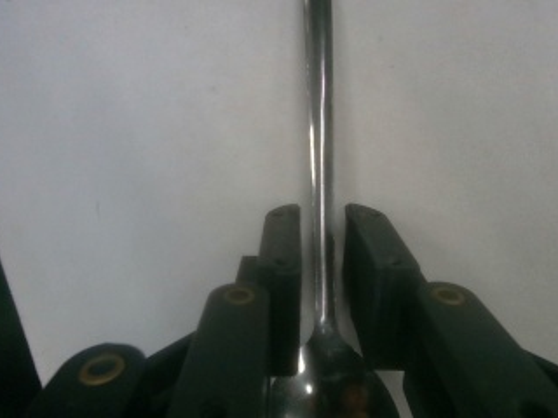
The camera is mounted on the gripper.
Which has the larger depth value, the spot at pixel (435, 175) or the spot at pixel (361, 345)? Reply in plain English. The spot at pixel (435, 175) is more distant.
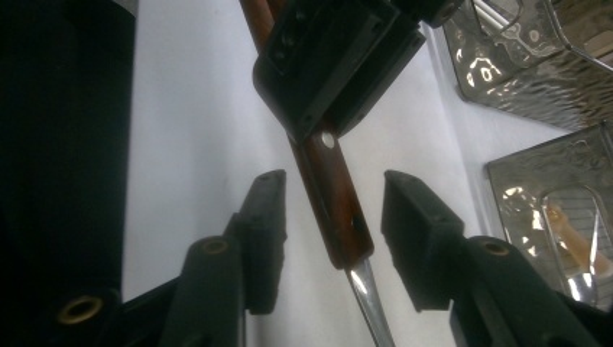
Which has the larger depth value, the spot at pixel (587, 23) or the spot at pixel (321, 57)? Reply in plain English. The spot at pixel (587, 23) is more distant.
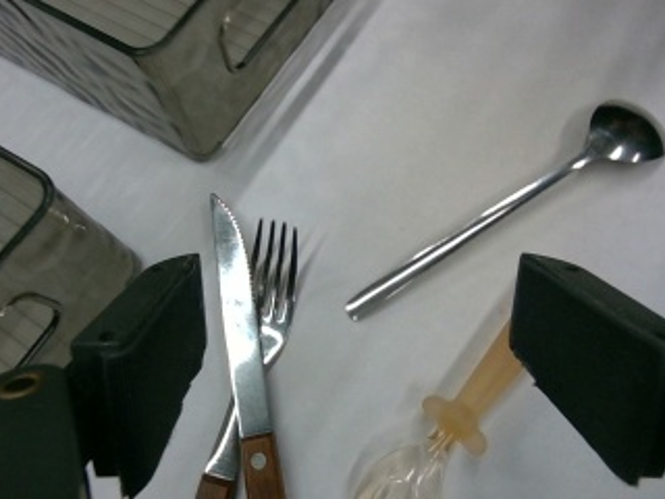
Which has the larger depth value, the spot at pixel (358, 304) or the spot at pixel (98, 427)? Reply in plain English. The spot at pixel (358, 304) is more distant.
